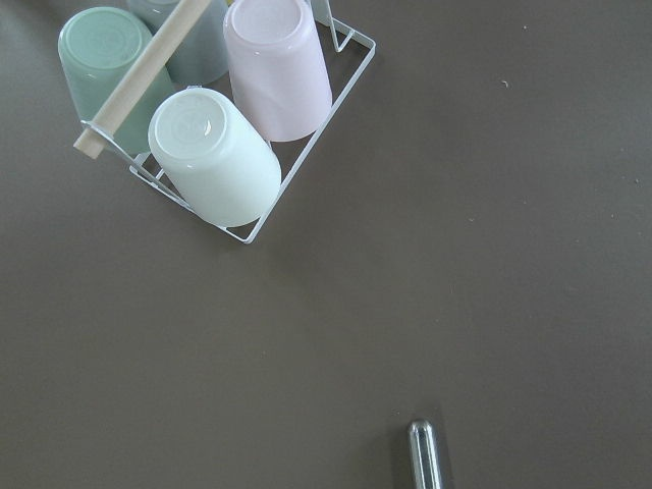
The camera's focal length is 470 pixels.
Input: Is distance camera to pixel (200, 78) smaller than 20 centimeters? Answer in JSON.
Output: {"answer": false}
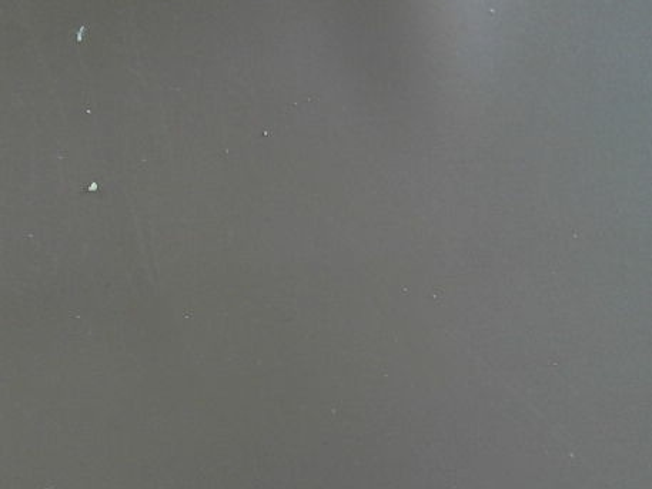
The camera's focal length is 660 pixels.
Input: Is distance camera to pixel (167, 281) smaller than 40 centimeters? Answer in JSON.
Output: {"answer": true}
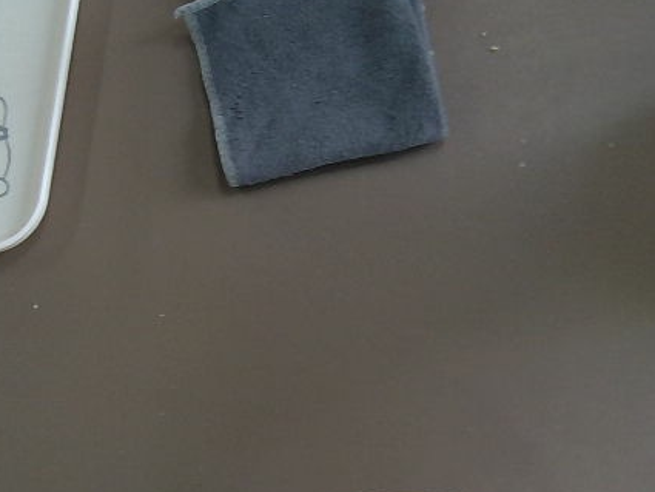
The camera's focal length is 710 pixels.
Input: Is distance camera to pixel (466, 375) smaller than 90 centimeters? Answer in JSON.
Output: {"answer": true}
